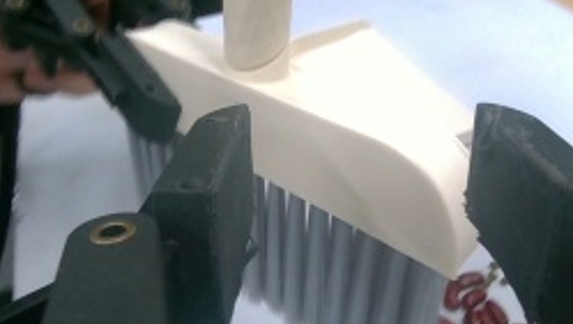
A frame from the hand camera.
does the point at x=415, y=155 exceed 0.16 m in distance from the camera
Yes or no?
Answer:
No
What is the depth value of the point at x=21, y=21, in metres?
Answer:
About 0.182 m.
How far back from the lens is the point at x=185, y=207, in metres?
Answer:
Its depth is about 0.076 m.
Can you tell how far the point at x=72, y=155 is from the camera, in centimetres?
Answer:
Looks like 37.4 cm.
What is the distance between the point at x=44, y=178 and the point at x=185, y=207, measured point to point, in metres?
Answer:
My estimate is 0.322 m.
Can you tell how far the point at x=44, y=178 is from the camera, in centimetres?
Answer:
The depth is 35.9 cm.
